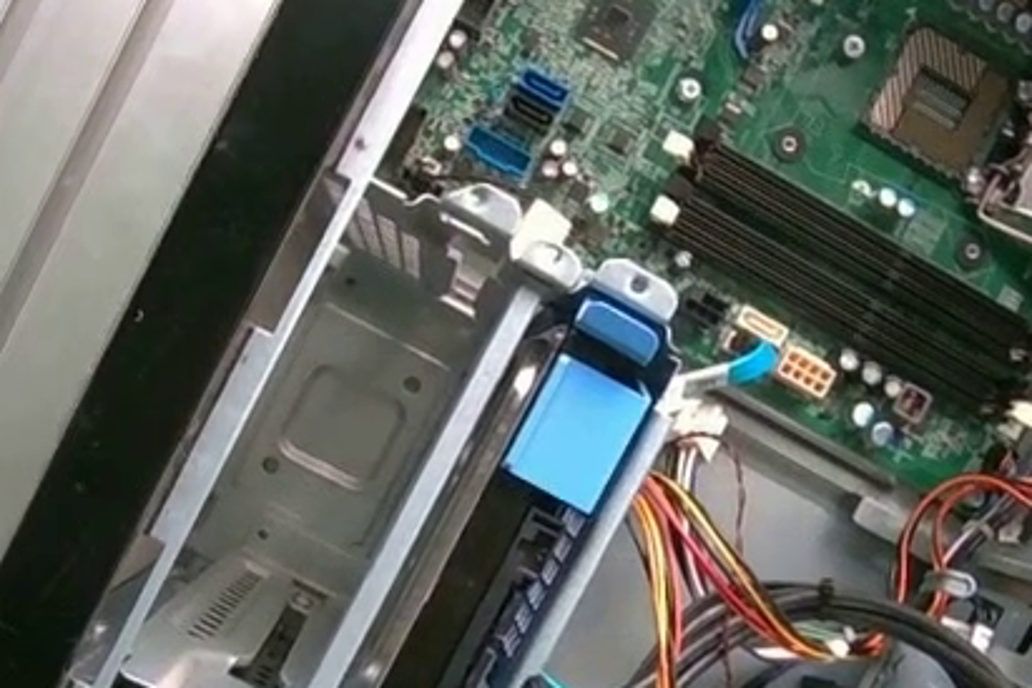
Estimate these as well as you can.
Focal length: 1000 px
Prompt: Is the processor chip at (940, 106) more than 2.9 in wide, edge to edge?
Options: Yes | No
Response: No

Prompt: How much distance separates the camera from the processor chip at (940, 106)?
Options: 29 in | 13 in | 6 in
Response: 13 in

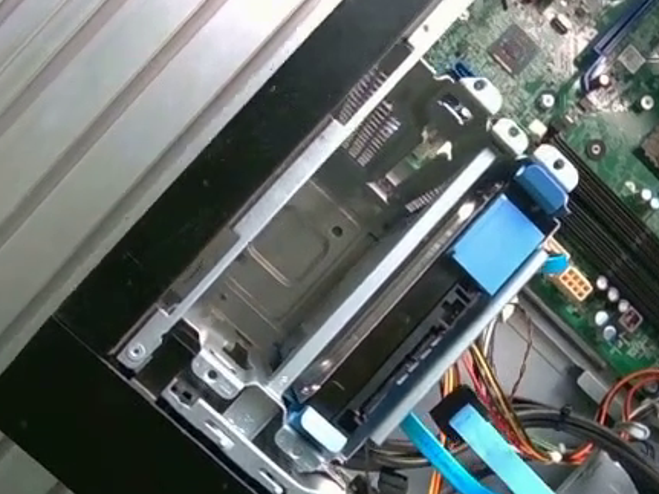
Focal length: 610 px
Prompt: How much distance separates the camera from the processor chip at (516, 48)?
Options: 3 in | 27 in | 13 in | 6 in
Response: 13 in

